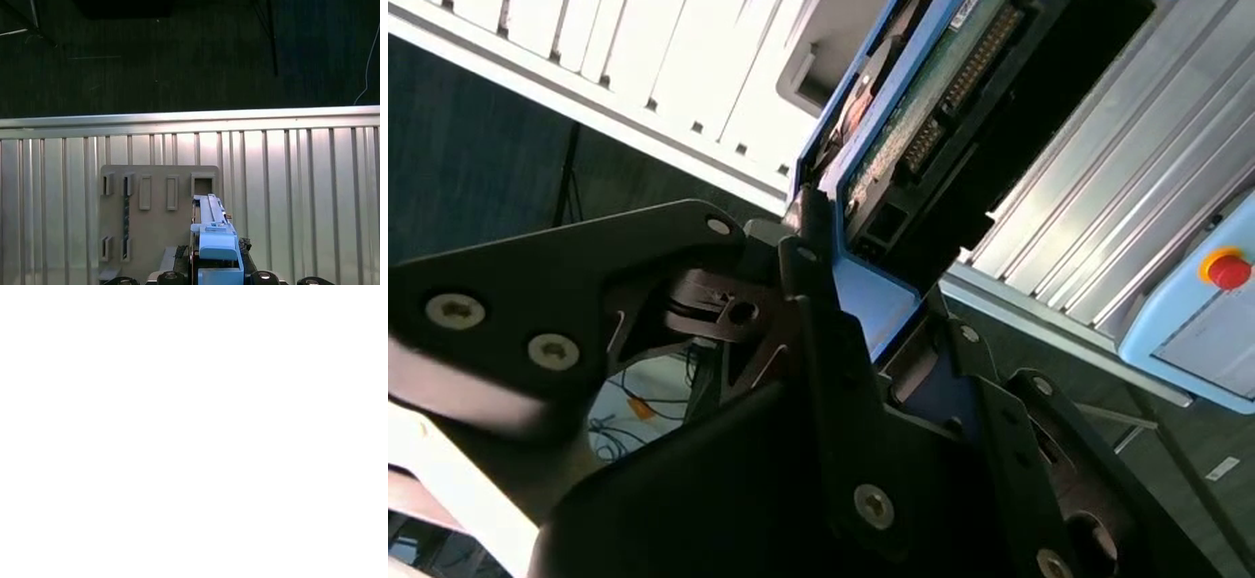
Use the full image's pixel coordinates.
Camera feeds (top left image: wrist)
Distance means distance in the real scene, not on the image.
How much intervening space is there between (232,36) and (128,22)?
1.688ft

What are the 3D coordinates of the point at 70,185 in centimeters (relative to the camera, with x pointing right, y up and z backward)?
(-21.2, -7.6, -47.0)

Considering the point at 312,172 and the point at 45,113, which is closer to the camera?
the point at 312,172

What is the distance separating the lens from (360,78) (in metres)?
1.288

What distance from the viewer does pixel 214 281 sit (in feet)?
0.387

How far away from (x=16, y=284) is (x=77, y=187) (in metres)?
0.203

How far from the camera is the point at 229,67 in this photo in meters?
1.284

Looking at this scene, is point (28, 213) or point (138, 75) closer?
point (28, 213)

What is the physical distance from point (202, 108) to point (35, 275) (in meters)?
0.966

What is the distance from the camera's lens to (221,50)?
1290mm

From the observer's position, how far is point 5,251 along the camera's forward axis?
1.535 feet

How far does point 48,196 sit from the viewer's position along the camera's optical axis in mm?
470

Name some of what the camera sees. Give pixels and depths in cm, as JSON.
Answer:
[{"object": "grey fixture", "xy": [159, 207], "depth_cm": 45.6}]

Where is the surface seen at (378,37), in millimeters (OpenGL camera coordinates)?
(940, 524, -1299)

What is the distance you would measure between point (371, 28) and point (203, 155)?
4.426ft

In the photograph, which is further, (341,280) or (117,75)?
(117,75)

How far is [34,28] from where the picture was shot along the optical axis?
1.151 meters

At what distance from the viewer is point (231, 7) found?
4.271 ft
